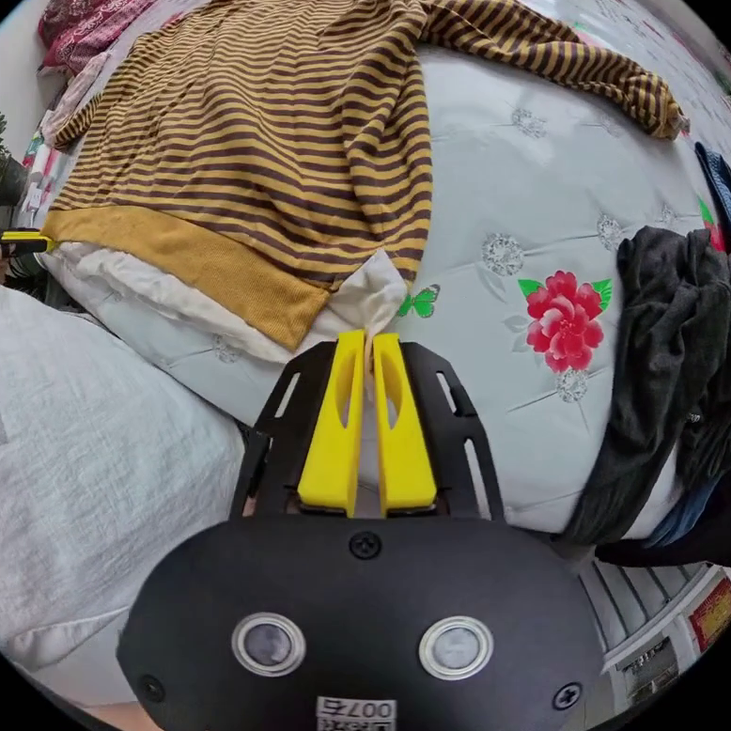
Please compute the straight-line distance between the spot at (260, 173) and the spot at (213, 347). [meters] 0.135
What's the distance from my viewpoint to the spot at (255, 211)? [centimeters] 15.7
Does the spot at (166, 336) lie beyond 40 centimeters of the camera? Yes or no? no
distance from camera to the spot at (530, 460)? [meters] 0.167
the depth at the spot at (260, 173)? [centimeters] 14.4
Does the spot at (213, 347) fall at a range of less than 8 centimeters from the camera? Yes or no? no
